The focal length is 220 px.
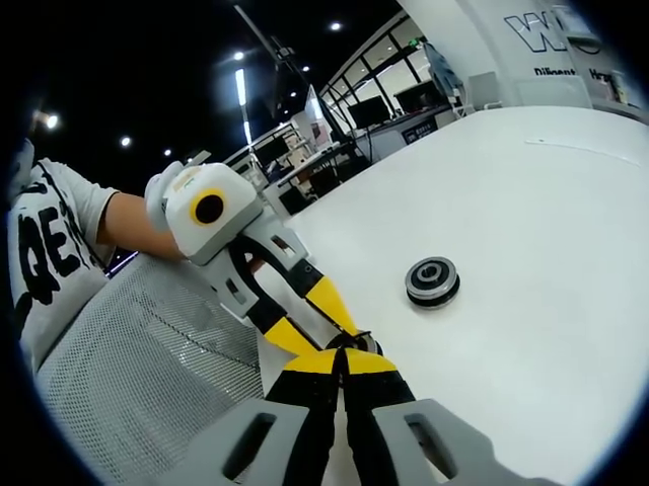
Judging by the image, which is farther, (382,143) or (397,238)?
(382,143)

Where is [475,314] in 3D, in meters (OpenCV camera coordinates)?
(0.097, 0.046, 0.120)

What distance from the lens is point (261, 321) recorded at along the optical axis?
0.451 ft

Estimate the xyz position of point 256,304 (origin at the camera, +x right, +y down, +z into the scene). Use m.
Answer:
(-0.056, 0.040, 0.144)

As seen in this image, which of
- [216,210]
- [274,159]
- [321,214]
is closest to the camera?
[216,210]

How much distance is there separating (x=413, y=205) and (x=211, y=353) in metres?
0.325

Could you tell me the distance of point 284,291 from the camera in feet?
0.941

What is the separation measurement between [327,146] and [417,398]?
79.7 cm

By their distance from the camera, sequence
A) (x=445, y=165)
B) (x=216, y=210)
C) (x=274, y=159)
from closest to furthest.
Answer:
1. (x=216, y=210)
2. (x=445, y=165)
3. (x=274, y=159)

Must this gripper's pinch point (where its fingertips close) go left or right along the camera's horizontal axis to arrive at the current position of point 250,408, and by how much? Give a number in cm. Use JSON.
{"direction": "left", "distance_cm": 2.9}

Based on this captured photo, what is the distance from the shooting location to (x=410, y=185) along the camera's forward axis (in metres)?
0.359

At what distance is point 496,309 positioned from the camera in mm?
111

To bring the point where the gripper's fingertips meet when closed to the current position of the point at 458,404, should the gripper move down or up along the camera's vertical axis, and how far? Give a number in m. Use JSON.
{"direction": "down", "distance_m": 0.024}

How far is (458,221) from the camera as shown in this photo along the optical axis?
20.8 cm

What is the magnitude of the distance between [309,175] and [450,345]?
12.122 feet

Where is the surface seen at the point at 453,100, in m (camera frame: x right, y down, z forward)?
(1.272, -1.569, 1.607)

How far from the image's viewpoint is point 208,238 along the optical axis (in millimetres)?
144

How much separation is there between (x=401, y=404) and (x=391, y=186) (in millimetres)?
401

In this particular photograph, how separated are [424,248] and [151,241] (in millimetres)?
339

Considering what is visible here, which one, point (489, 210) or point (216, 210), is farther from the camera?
point (489, 210)

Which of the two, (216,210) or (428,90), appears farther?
(428,90)

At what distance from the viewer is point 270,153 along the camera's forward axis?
10.452 ft

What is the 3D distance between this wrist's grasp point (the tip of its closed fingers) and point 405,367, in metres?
0.046

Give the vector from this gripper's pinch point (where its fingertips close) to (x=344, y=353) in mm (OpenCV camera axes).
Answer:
(1, -6, -22)

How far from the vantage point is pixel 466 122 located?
23.70 inches

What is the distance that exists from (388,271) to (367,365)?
134mm

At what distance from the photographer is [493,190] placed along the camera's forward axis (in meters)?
0.212
